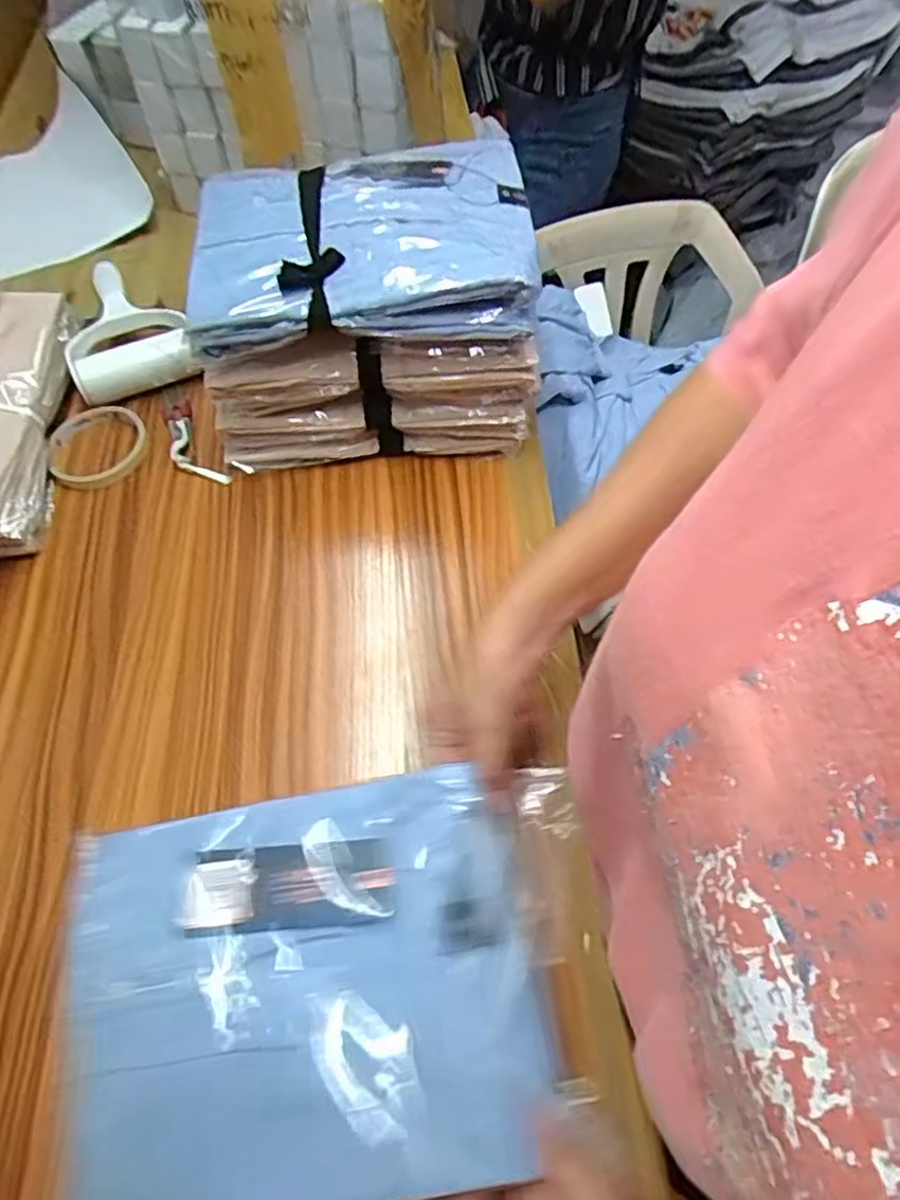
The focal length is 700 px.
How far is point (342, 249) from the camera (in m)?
0.512
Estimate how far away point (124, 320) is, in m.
0.633
